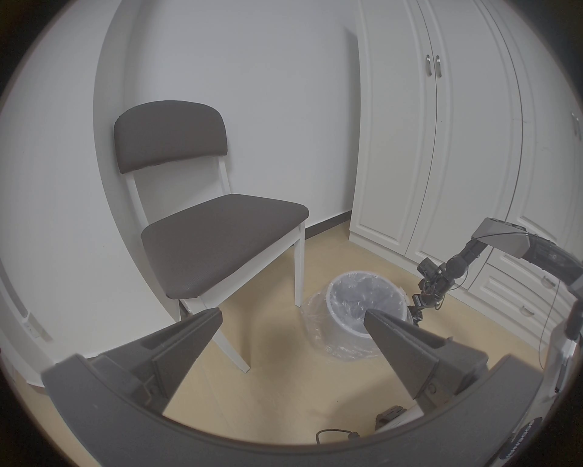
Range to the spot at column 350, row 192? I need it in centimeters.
Roughly 126.7 cm
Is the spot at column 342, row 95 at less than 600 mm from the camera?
No
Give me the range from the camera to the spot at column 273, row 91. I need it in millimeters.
Roughly 576 mm
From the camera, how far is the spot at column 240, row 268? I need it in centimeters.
Roughly 28.1 cm
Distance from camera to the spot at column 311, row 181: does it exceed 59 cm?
Yes
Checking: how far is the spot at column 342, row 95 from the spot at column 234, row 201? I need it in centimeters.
Roughly 102.5 cm
